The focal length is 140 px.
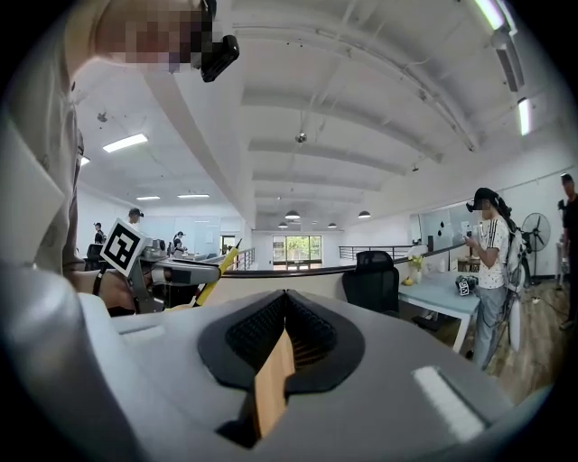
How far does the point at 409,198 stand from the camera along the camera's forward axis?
13.729 ft

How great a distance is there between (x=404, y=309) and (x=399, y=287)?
1.118 feet

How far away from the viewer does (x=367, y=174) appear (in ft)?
15.28

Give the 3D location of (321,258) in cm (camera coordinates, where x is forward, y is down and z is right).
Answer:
(682.7, 162.9, 173.9)

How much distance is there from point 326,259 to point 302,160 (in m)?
4.98

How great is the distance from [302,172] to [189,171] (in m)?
4.21

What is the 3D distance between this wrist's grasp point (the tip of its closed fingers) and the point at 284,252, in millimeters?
6571

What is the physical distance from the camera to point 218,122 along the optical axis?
1.31m

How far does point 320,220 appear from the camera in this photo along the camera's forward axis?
700.2 centimetres

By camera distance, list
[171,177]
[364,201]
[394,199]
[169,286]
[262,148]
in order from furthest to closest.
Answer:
[364,201] → [394,199] → [171,177] → [262,148] → [169,286]

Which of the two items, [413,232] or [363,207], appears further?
[363,207]

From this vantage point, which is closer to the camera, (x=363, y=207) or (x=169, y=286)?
(x=169, y=286)

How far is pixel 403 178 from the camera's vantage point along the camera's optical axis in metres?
4.44

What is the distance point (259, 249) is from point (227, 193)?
14.226 feet

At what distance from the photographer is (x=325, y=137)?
3.03m

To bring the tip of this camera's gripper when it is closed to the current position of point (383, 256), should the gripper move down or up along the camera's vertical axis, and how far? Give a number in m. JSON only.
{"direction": "down", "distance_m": 0.188}

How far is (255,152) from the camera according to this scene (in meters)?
3.49

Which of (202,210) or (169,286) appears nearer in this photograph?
(169,286)

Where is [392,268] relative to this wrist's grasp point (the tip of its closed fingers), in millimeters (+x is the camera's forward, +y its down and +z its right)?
(840, 292, 873)

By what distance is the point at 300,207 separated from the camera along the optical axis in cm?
682.5

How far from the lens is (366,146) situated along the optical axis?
125.91 inches

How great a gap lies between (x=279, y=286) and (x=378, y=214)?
642.7 centimetres

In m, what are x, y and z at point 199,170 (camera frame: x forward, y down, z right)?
(4.188, -2.022, -3.207)

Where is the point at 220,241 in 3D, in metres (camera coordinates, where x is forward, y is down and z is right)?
(5.303, 0.595, -2.804)

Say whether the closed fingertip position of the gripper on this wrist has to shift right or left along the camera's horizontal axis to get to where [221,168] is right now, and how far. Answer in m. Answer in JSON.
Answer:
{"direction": "left", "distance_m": 0.908}

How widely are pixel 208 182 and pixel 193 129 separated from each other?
4651 mm

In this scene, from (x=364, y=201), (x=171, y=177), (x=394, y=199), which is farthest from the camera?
(x=364, y=201)
